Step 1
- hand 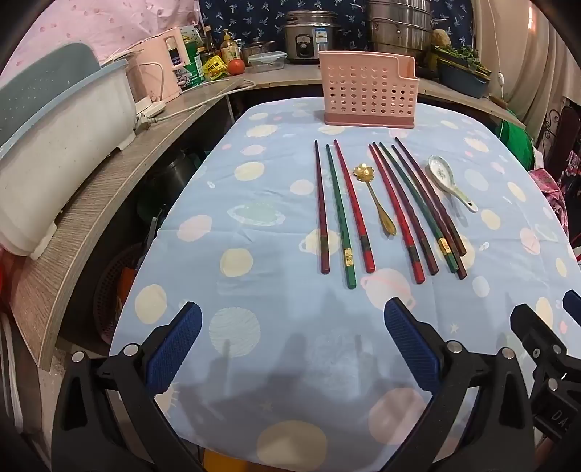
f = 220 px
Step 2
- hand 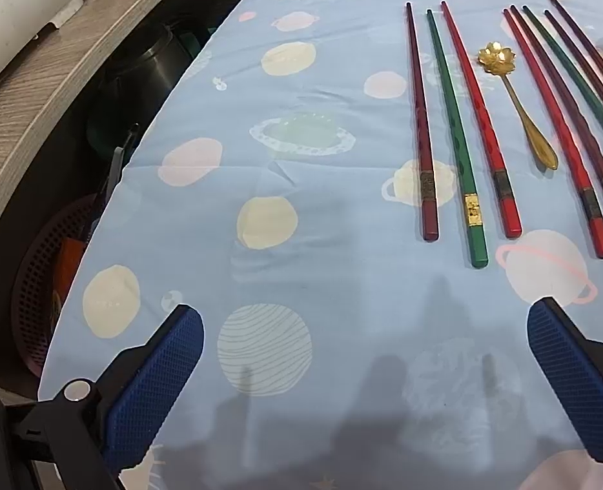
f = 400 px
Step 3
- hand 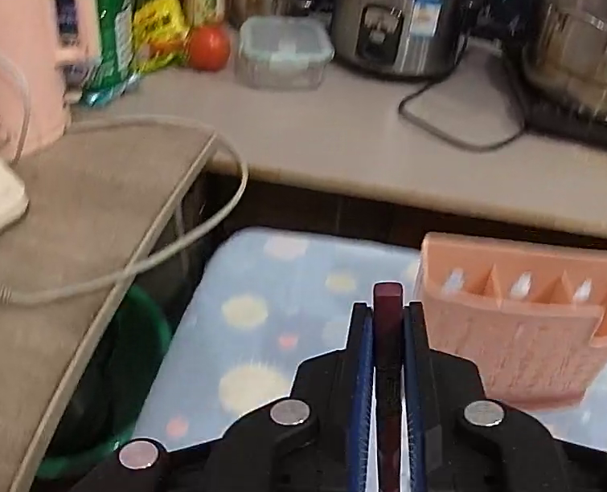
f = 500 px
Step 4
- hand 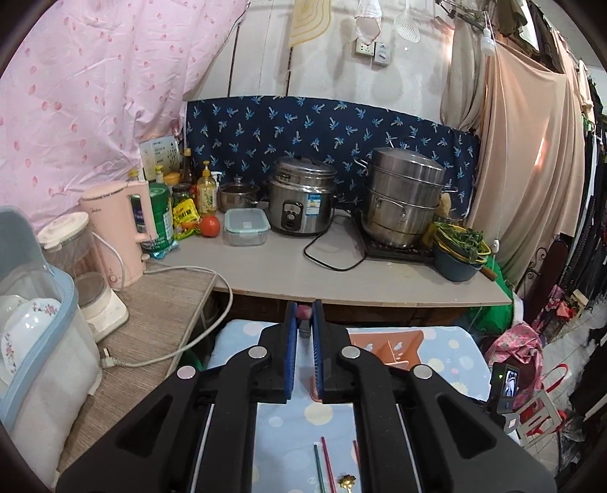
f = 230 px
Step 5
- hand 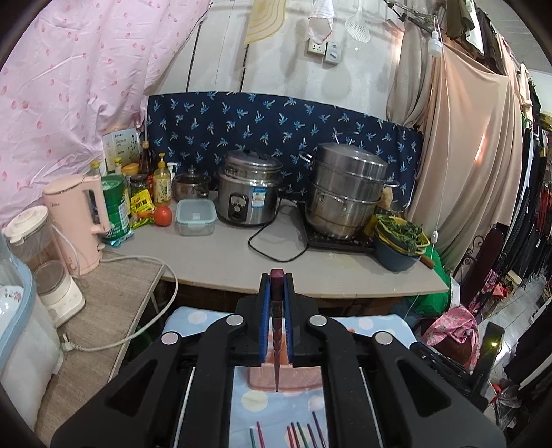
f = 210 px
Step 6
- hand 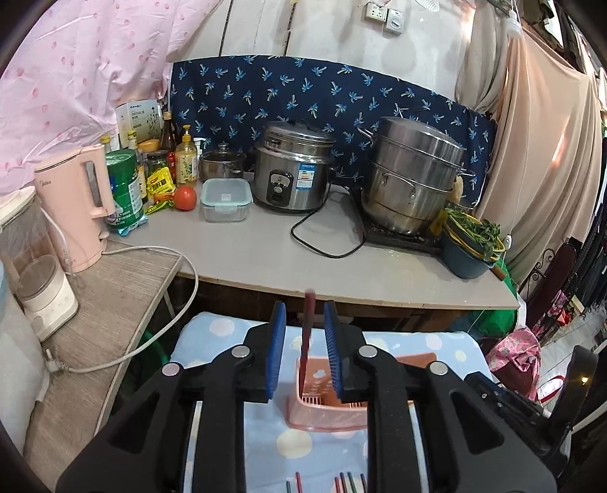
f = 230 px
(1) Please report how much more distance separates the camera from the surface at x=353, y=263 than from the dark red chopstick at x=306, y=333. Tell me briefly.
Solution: Roughly 364mm.
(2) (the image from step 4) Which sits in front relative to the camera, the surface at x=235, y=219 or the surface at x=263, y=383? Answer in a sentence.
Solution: The surface at x=263, y=383 is closer.
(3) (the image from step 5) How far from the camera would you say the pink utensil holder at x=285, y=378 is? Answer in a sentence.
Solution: It's about 294mm away.
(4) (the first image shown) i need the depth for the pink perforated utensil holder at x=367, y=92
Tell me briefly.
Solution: About 321mm.
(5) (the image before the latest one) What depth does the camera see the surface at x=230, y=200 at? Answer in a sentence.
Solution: The camera is 747mm from the surface at x=230, y=200.
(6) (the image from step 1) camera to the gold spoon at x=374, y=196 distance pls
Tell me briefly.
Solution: 252mm or so.
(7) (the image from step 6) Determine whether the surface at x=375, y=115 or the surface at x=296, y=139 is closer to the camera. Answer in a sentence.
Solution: The surface at x=296, y=139 is nearer.
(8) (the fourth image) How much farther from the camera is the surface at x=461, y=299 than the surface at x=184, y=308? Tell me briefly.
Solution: Looks like 184mm.
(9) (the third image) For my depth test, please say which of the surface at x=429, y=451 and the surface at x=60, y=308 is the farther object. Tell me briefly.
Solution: The surface at x=60, y=308, by depth.
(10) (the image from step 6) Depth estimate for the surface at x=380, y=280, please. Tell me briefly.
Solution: About 545mm from the camera.
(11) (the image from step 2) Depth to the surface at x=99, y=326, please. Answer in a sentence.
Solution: I'd say 212mm.
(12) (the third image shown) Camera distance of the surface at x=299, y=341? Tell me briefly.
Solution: Looks like 468mm.
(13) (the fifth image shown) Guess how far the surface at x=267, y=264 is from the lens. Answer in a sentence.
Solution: The camera is 643mm from the surface at x=267, y=264.
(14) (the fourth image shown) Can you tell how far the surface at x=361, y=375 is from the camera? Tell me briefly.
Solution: Somewhere near 63mm.
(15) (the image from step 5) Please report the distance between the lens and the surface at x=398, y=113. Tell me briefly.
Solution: Close to 908mm.
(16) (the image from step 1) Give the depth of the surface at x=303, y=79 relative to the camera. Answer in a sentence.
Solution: That's 532mm.
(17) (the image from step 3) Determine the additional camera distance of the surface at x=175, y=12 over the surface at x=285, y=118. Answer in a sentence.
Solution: The surface at x=175, y=12 sits 110mm further back.
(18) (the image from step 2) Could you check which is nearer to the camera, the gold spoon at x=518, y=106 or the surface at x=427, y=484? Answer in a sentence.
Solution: It looks like the surface at x=427, y=484 is nearer.
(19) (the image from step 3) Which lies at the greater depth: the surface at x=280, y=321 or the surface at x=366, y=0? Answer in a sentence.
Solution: The surface at x=366, y=0 is farther.
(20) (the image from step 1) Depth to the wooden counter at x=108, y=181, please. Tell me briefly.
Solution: Depth: 254mm.
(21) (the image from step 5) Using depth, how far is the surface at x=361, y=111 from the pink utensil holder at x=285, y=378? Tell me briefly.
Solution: approx 1188mm
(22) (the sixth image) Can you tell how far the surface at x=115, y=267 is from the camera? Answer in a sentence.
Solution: Its depth is about 369mm.
